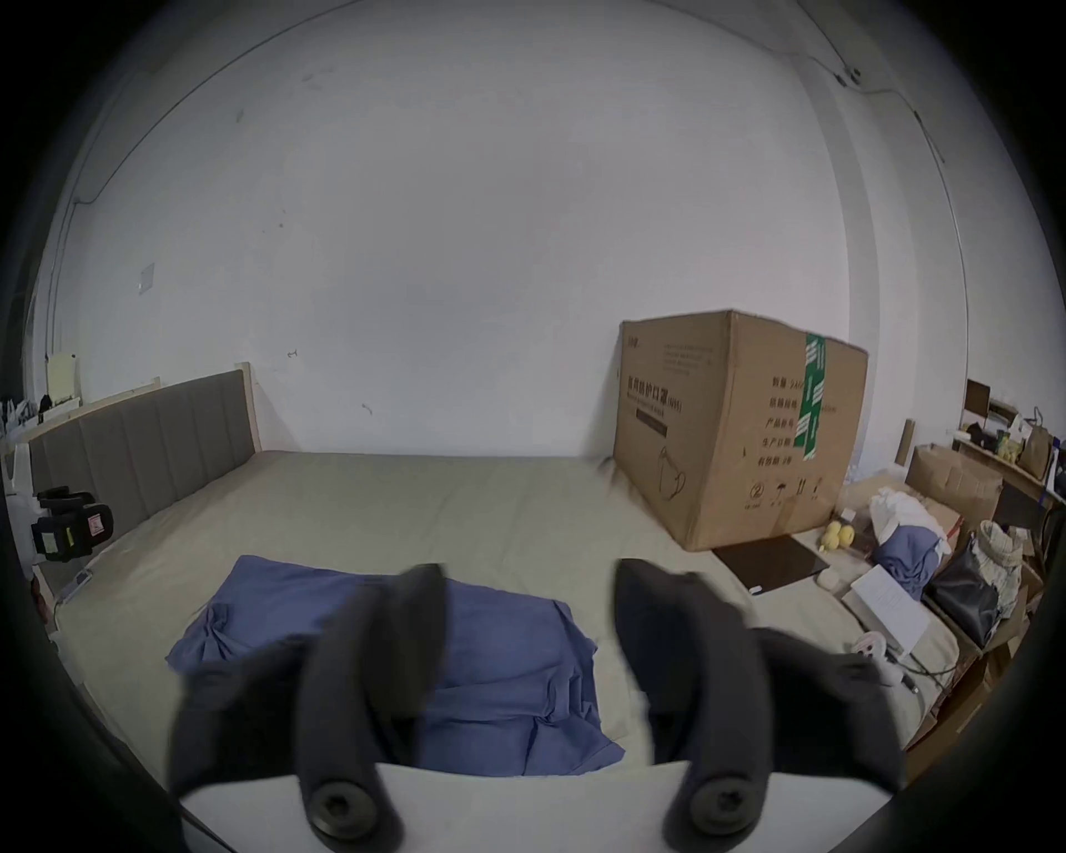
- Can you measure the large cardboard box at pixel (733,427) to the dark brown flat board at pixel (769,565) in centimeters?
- 32.4 centimetres
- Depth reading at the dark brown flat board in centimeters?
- 51.3 centimetres
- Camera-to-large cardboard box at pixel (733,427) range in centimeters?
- 52.2 centimetres
